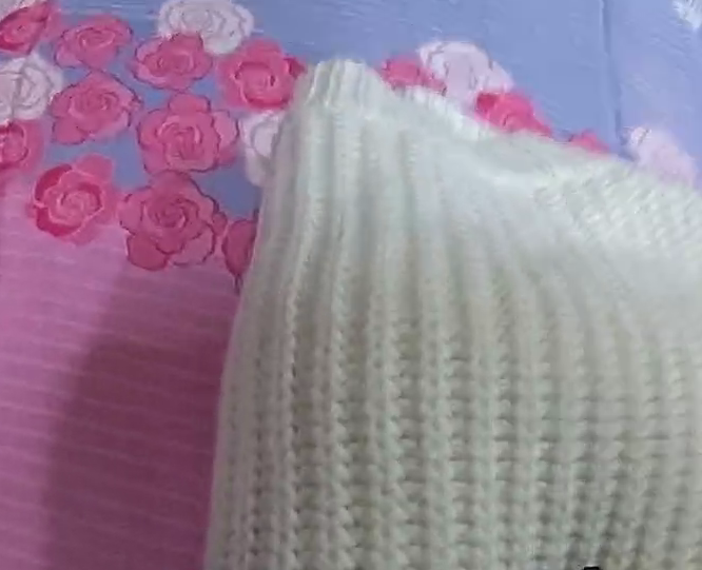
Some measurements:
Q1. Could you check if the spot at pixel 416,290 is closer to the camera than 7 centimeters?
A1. No

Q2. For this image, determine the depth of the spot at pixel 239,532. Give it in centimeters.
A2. 10.3 centimeters

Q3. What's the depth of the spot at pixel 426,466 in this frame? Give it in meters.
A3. 0.101 meters

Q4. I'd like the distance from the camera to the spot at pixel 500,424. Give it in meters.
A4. 0.106 meters

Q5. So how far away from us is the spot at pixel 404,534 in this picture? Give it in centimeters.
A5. 9.7 centimeters

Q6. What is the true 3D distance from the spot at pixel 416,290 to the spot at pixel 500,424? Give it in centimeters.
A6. 2.9 centimeters

